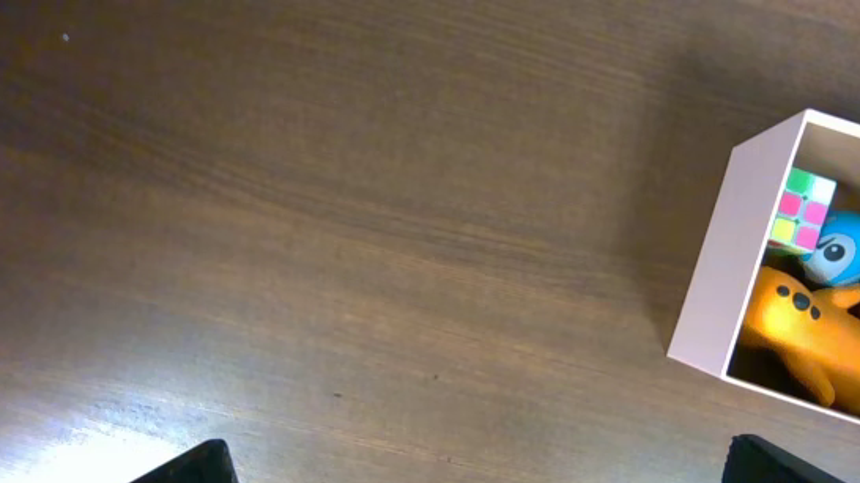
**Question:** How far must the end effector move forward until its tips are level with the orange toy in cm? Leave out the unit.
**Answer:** 23.4

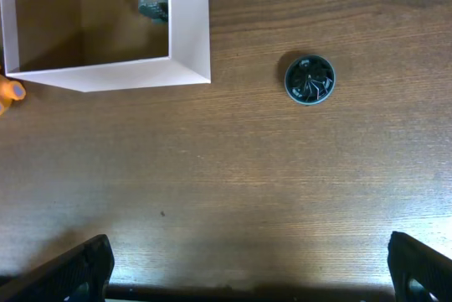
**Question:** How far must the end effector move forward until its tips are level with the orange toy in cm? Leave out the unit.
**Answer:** 29.1

